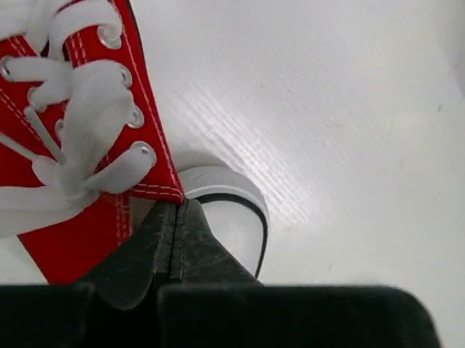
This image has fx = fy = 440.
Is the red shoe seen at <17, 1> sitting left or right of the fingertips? left
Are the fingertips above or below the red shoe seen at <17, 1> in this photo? The fingertips appear below the red shoe seen at <17, 1> in the photo.
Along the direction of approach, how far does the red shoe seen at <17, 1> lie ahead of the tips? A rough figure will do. I'd say 6 cm.
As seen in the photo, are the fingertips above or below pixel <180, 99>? The fingertips appear below pixel <180, 99> in the photo.
